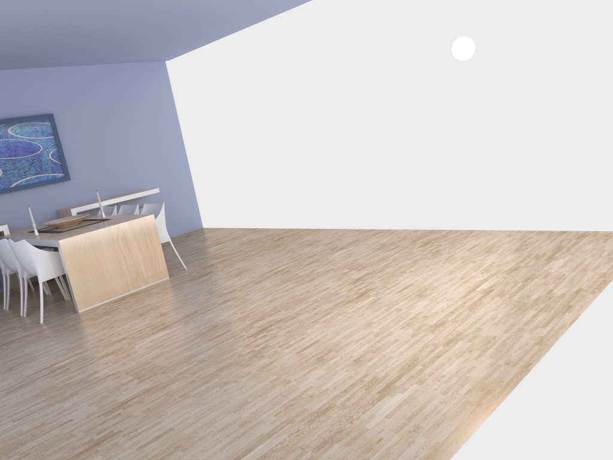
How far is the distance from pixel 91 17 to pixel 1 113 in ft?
8.15

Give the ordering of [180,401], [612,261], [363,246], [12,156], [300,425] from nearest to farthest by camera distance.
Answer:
[300,425] < [180,401] < [612,261] < [363,246] < [12,156]

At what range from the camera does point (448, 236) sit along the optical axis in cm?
529

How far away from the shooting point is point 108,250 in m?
5.26

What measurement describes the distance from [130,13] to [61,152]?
8.91ft

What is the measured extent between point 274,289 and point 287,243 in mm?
1798

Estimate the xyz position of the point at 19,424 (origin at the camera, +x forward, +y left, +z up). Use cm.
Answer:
(300, 162, -110)

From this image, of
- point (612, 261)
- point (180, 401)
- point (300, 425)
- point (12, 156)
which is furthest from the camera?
point (12, 156)

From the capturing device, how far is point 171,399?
295 cm

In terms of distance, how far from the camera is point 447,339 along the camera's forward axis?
3.05 metres

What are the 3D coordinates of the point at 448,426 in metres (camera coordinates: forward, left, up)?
(2.24, -0.60, -0.83)

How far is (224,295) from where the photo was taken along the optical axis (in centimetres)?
473

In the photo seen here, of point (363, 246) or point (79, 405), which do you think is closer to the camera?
point (79, 405)

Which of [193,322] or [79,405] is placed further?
[193,322]

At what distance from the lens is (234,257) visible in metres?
6.15

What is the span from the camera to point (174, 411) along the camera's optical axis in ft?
9.22

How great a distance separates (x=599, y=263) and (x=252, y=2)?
4200mm

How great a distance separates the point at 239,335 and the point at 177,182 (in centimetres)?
521

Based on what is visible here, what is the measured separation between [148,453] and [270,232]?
4962mm

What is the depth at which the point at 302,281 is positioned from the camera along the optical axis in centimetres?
472

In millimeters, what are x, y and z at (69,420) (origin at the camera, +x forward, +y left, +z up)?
(2925, 1305, -1051)

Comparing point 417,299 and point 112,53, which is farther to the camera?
point 112,53

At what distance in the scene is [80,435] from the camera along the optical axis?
2747 millimetres
